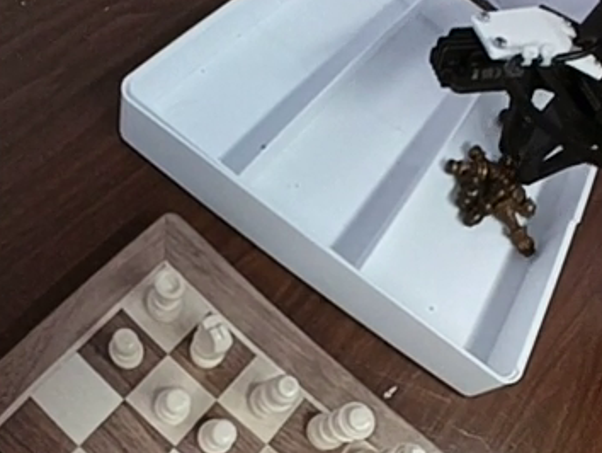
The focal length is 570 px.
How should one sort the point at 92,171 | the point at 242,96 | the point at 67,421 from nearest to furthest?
1. the point at 67,421
2. the point at 92,171
3. the point at 242,96

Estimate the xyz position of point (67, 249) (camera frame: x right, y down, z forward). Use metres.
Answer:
(-0.124, 0.013, 0.288)

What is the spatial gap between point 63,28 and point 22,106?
2.68 inches

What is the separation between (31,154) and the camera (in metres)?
0.304

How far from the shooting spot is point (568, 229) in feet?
1.137

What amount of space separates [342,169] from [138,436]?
203mm

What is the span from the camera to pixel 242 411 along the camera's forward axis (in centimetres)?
25.5

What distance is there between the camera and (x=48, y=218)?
0.291 m

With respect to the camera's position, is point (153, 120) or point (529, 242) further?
point (529, 242)

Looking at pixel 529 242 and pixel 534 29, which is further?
pixel 529 242

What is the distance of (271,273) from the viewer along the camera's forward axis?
31.7 cm

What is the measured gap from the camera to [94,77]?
1.105 ft

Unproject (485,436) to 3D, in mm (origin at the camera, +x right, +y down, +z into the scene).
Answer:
(106, 125, 310)

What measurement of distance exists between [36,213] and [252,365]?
14.2cm

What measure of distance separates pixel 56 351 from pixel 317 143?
202mm

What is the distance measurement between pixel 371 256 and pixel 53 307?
0.594ft

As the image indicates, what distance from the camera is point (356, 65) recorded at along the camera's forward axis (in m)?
0.392

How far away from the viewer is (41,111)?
316mm

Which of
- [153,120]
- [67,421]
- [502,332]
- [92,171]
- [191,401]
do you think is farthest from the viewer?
[502,332]

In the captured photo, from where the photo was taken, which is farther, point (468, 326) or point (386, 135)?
point (386, 135)

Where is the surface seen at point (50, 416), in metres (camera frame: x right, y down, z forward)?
(-0.111, 0.083, 0.227)

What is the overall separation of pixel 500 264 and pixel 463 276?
0.111 ft

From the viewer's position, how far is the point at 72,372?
9.41 inches
